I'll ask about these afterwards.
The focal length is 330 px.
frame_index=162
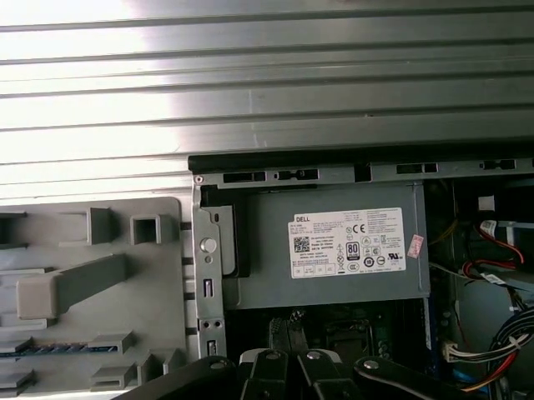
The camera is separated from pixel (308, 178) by 0.21m.
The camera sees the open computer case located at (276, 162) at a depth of 0.21m.
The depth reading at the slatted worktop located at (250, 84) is 0.38m.
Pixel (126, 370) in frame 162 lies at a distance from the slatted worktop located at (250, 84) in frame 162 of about 0.34m.
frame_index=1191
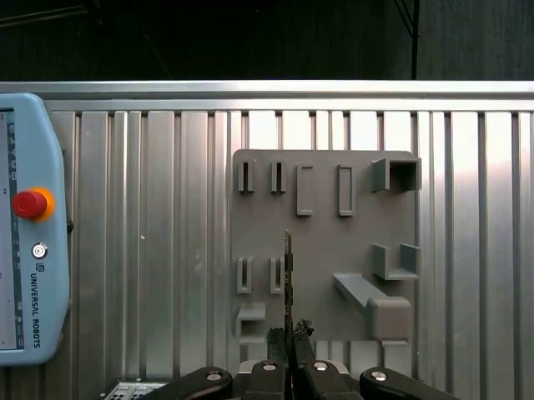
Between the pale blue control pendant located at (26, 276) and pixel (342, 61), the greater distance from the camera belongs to pixel (342, 61).
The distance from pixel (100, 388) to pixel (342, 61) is 1.18m.
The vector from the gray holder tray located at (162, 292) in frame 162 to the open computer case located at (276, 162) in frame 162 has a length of 0.23m.
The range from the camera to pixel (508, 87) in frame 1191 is 0.38m.
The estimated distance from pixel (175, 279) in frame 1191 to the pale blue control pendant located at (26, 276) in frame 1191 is 0.15m.
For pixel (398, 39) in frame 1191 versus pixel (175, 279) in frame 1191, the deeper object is pixel (398, 39) in frame 1191.
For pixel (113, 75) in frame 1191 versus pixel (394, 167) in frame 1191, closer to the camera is pixel (394, 167) in frame 1191.
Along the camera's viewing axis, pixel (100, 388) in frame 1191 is 0.38m out.
